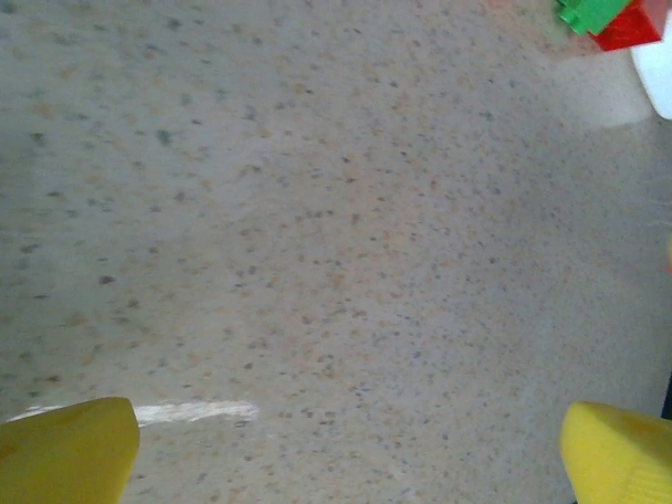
| required lateral move for the red block located at (640,24) | right |
| Up or down in image to aim the gripper at the red block located at (640,24) | up |
| gripper advance to level with the red block located at (640,24) | 21.4 cm |
